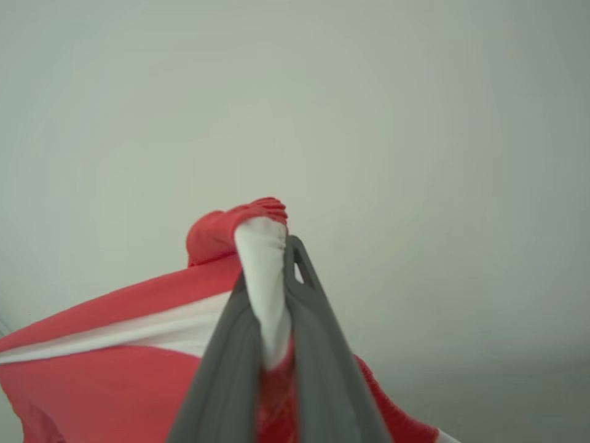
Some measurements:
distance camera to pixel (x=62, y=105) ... 42 cm.
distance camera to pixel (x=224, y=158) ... 44 cm.
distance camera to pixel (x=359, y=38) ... 36 cm.
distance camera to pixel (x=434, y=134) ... 39 cm.
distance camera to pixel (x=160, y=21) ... 38 cm.
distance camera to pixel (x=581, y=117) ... 37 cm.
